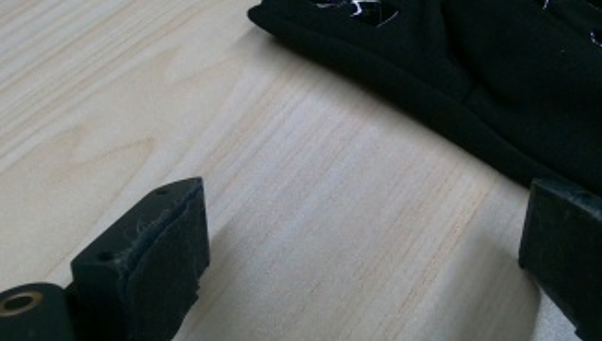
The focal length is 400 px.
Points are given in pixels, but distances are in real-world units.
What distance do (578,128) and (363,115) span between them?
0.193ft

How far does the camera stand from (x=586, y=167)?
0.316 ft

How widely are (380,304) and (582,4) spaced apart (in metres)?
0.12

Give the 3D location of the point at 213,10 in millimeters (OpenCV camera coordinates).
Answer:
(-32, -59, 150)

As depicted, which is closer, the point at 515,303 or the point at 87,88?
the point at 515,303

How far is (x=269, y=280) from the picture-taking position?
0.10m

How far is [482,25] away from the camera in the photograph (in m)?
0.13

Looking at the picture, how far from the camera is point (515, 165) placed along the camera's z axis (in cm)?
10.4

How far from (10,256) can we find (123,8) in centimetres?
9.4

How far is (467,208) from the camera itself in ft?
0.35

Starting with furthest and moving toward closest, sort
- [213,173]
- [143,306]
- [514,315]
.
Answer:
[213,173] > [514,315] > [143,306]

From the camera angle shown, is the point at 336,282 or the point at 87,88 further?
the point at 87,88

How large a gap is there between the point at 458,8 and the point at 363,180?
70 millimetres

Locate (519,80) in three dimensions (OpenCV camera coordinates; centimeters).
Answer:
(6.3, -2.6, 11.1)

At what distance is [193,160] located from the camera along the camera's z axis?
0.12 m

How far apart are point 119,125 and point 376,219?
8.3cm

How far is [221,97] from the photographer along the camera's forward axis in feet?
0.43

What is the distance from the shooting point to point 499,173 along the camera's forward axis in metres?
0.11

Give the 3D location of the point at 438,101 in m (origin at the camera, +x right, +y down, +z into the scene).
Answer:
(0.042, -0.021, 0.120)

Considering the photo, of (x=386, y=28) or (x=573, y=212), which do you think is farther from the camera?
(x=386, y=28)

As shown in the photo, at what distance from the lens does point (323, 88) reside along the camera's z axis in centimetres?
13.0

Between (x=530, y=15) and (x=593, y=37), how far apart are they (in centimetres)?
2.1

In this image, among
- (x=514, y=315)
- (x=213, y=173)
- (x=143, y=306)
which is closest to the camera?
(x=143, y=306)
